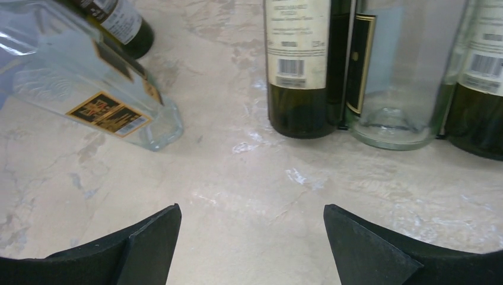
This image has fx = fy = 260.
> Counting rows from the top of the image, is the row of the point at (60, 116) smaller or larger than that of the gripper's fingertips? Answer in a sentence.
The row number is smaller for the point at (60, 116).
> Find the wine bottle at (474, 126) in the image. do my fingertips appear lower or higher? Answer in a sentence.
In the image, the fingertips appear lower than the wine bottle at (474, 126).
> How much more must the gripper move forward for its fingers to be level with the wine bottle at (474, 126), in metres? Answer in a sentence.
Looking down the gripper's axis, the fingertips are behind the wine bottle at (474, 126) by 0.071 m.
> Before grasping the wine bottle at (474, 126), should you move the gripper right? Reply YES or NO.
YES
